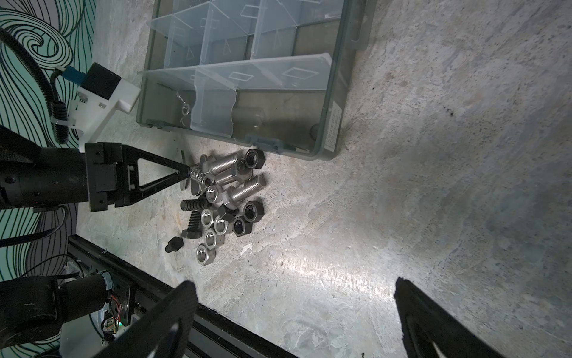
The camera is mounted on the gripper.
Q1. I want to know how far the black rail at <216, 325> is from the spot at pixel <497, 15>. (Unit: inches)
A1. 15 in.

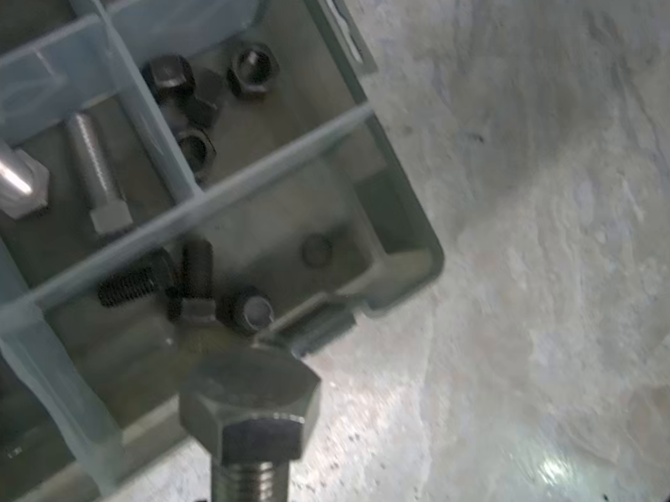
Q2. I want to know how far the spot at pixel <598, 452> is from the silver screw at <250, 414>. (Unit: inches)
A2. 10 in.

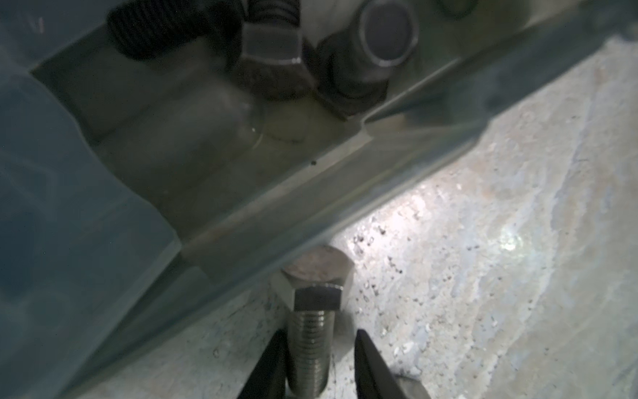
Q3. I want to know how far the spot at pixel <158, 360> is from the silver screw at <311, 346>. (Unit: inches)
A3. 2 in.

